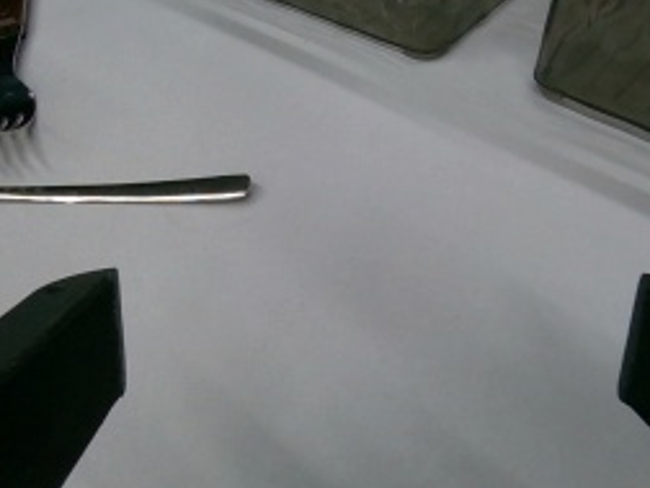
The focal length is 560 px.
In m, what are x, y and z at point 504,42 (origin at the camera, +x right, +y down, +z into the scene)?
(0.071, -0.080, 0.225)

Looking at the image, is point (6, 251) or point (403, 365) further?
point (6, 251)

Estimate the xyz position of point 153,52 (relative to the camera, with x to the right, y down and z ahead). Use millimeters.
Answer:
(-76, -85, 248)

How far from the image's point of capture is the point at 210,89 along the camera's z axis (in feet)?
0.745

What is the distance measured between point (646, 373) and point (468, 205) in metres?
0.094

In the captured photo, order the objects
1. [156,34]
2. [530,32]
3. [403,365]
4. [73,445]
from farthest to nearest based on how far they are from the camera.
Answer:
[156,34], [530,32], [403,365], [73,445]

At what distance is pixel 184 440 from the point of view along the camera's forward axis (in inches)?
5.39

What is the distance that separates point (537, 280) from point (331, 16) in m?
0.149

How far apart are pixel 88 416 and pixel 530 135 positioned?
0.164m

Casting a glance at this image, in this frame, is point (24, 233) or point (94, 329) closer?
point (94, 329)

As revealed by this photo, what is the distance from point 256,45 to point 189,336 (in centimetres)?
14.2

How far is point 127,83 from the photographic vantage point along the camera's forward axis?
23.6 centimetres

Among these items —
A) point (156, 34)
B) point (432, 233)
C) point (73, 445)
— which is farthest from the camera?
point (156, 34)

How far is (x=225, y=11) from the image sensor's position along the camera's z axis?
263 mm

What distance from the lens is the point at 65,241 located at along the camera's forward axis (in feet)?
0.600

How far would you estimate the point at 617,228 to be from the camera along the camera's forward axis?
0.163 m

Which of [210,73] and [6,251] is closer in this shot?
[6,251]

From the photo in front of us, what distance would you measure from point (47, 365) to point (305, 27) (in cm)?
21.0

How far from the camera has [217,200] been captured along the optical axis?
0.187 meters

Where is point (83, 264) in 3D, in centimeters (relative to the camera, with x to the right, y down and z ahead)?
(-7.7, 0.7, 17.6)

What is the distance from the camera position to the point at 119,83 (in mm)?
237

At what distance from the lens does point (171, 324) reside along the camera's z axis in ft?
0.520
